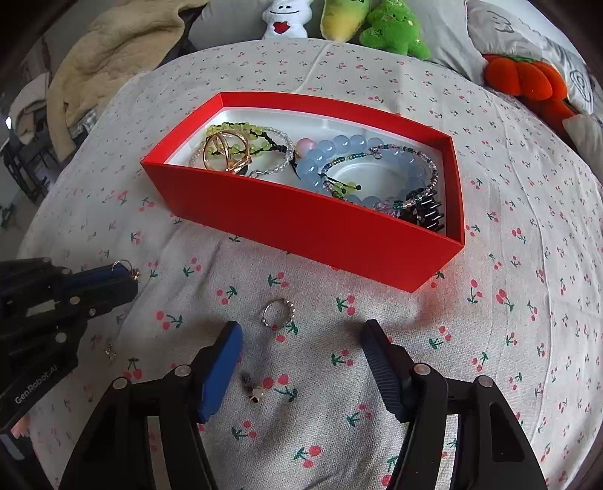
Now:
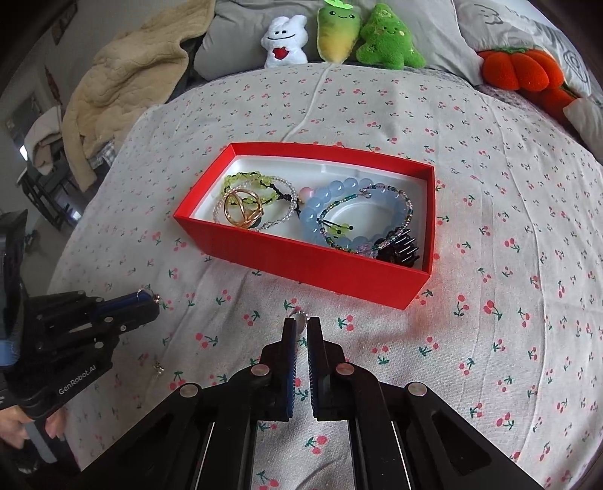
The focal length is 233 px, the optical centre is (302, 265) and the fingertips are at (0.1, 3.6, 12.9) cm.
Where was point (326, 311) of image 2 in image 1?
[321, 289]
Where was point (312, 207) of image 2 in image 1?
[313, 159]
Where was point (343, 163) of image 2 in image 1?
[349, 120]
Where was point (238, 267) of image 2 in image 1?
[213, 231]
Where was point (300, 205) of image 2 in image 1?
[297, 159]
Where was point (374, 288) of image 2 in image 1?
[388, 261]
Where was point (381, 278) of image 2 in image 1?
[400, 246]
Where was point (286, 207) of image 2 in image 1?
[280, 158]
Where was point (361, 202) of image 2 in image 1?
[369, 163]
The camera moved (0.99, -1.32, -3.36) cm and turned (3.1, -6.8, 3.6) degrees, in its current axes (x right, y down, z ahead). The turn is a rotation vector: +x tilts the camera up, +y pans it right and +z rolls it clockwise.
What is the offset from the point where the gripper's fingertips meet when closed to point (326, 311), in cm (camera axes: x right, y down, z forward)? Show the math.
In image 1: (321, 289)
Lens distortion: small
Corrected for the turn = (321, 289) rotated by (-3.1, 6.8, -3.6) degrees = (351, 300)
Disparity in x = 351 - 326 = 25 px
Pixels from centre = 351 - 302 = 49 px
Depth = (focal length * move right - pixels from centre * move ahead) / disparity = (233 * 0.99 - 49 * (-3.36)) / 25 = (230.67 - (-164.64)) / 25 = 395.31 / 25 = 15.8 cm
Right of the camera = (x - centre x) * depth / focal length = (326 - 302) * 15.8 / 233 = 1.6 cm
Down from the camera = (y - centre y) * depth / focal length = (311 - 265) * 15.8 / 233 = 3.1 cm
From the fingertips = (right, down, depth) - fingertips = (1.6, 3.1, 15.8) - (0.1, 3.6, 12.9) = (1.5, -0.5, 2.9) cm
Would the fingertips close on that exact spot? no
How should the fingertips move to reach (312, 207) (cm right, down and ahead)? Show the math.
In image 1: (313, 159)
Lens distortion: too large to triangulate
Estimated depth: about 15.5 cm
Right of the camera = (x - centre x) * depth / focal length = (312 - 302) * 15.5 / 233 = 0.7 cm
Down from the camera = (y - centre y) * depth / focal length = (207 - 265) * 15.5 / 233 = -3.9 cm
From the fingertips = (right, down, depth) - fingertips = (0.7, -3.9, 15.5) - (0.1, 3.6, 12.9) = (0.6, -7.5, 2.6) cm
Would the fingertips close on that exact spot? no
